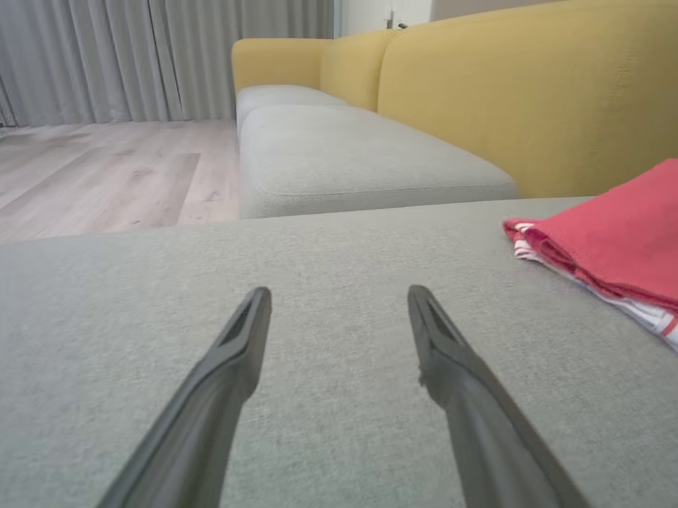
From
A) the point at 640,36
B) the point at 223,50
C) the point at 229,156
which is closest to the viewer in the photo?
the point at 640,36

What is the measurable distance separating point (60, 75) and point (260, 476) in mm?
3911

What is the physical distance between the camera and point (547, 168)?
0.707m

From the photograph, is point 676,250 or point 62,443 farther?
point 676,250

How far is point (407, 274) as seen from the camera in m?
0.270

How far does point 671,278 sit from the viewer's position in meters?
0.228

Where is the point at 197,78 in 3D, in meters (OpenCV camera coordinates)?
(-1.273, -1.582, 3.130)

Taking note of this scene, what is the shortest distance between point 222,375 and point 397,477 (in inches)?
4.38

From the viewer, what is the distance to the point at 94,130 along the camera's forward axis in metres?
2.731

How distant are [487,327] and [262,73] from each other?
2.814 m

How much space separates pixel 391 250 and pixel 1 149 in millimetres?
3058

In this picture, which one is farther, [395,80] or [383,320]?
[395,80]

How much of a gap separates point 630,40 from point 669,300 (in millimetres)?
583

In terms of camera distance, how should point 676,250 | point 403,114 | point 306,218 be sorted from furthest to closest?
point 403,114 → point 306,218 → point 676,250

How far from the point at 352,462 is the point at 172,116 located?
3.694m

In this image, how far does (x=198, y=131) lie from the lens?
2758 millimetres

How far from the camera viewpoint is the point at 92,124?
300.5 cm

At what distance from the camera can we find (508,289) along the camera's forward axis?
0.256 metres

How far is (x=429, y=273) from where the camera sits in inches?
10.74

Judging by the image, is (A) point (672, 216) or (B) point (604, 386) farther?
(A) point (672, 216)

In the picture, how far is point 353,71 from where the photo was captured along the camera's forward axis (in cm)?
181.5

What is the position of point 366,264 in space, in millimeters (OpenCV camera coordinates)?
(23, 9, 282)

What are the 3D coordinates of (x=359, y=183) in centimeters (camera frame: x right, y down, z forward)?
(3.7, -12.4, 61.7)
